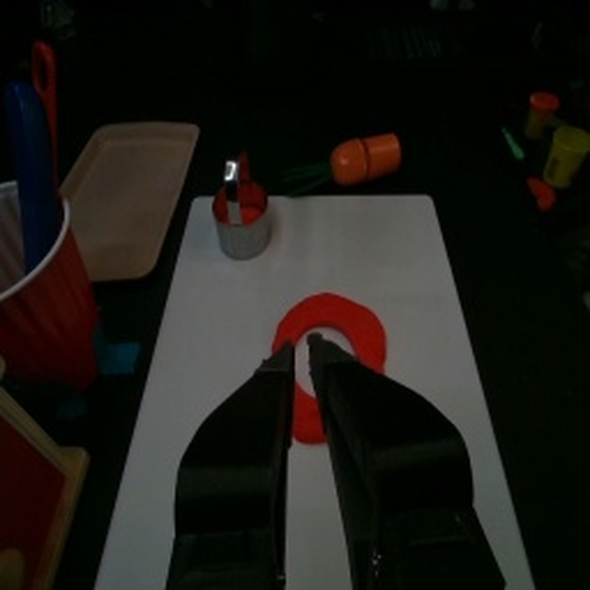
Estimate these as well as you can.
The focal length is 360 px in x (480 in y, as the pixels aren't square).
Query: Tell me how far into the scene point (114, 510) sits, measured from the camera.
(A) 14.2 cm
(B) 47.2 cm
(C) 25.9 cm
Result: C
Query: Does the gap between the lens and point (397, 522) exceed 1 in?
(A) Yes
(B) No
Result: A
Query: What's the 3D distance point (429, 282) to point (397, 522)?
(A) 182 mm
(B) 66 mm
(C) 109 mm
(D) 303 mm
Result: D
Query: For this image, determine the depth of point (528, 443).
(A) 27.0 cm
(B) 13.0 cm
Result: A
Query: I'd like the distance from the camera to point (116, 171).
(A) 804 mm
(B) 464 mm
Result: B
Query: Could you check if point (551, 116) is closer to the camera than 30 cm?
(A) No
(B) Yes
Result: A
